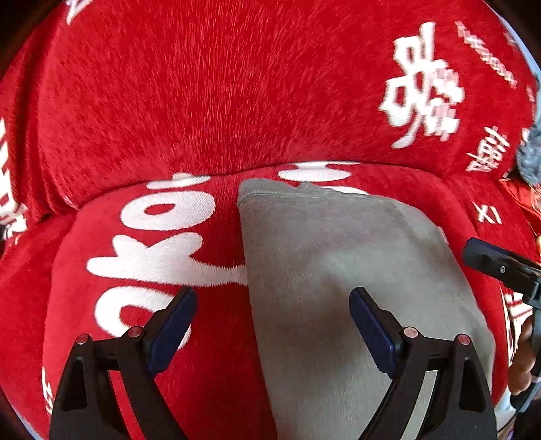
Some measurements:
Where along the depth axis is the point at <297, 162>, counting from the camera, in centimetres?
Approximately 28 centimetres
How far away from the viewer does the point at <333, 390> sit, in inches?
Approximately 4 inches
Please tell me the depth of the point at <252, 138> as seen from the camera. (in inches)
Approximately 8 inches
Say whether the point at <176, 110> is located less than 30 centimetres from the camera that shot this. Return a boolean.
True
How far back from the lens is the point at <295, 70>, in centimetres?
Approximately 16 centimetres
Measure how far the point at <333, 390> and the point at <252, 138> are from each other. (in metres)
Approximately 0.24 metres
